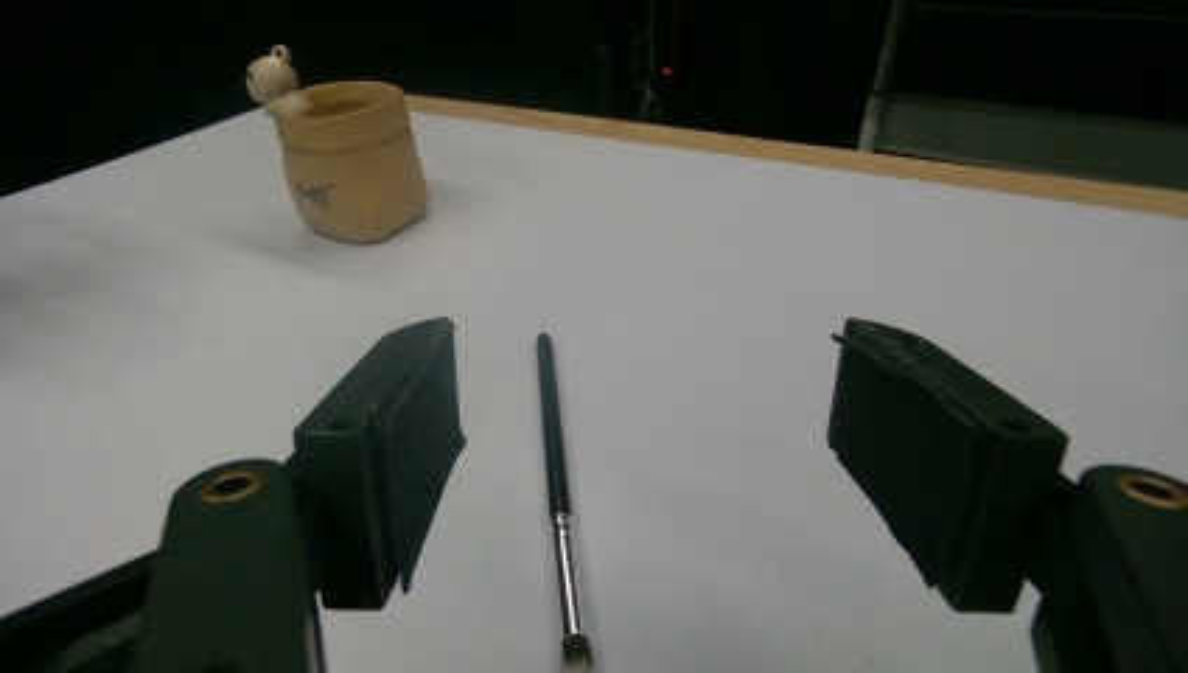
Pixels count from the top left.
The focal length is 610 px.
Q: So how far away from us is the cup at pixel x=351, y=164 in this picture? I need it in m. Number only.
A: 0.338
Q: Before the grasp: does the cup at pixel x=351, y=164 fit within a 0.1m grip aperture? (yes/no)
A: yes
